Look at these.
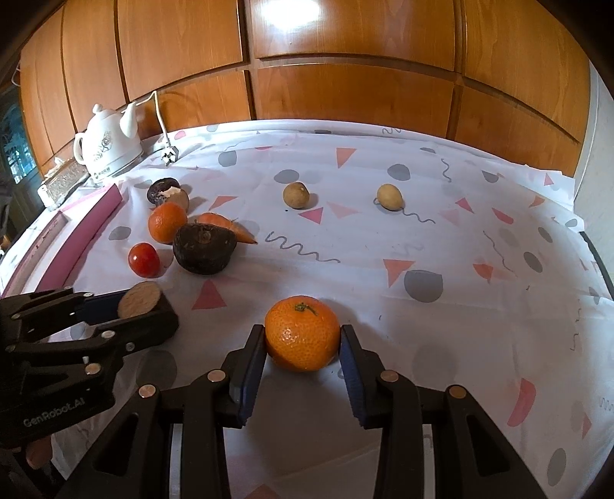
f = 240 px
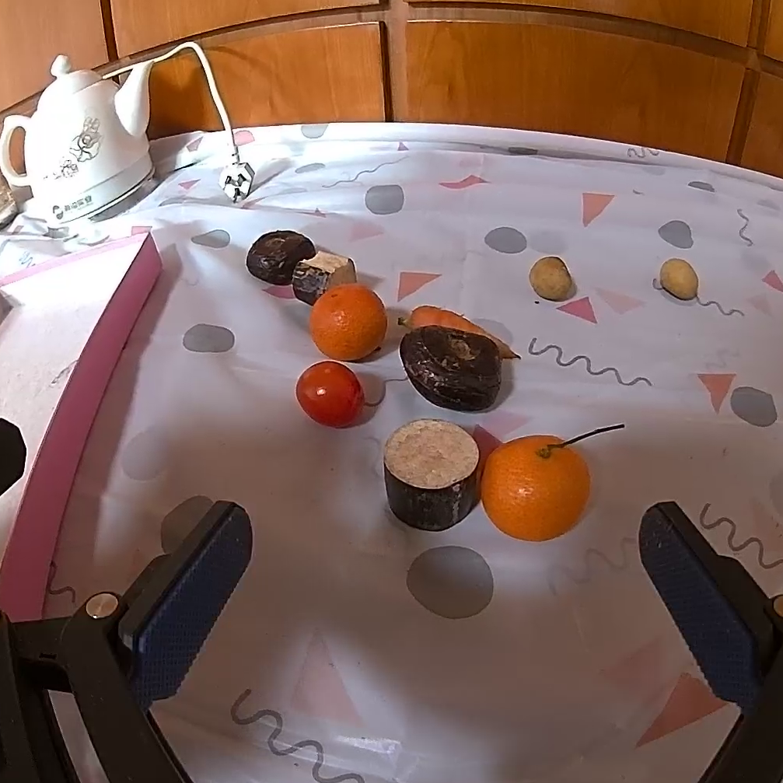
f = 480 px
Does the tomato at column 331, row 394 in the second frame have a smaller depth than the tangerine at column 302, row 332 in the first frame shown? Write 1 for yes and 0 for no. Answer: 0
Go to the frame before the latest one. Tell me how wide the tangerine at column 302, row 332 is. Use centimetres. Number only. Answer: 3.6
